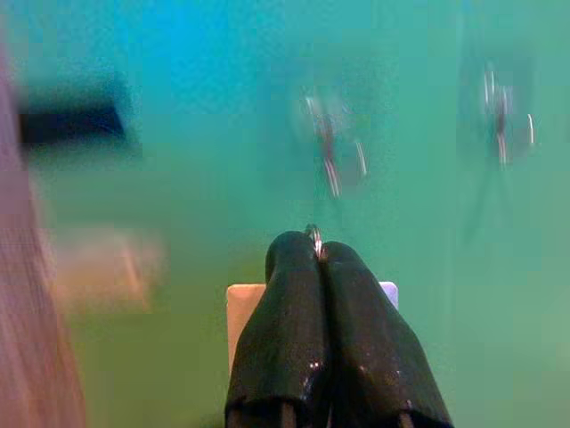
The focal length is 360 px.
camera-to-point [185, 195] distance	0.14 metres.
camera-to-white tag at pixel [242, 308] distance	0.10 metres.
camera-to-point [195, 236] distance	0.14 metres.
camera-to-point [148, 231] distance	0.14 metres.
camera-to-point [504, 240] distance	0.23 metres.
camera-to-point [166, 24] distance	0.13 metres.
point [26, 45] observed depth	0.11 metres.
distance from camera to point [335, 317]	0.07 metres.
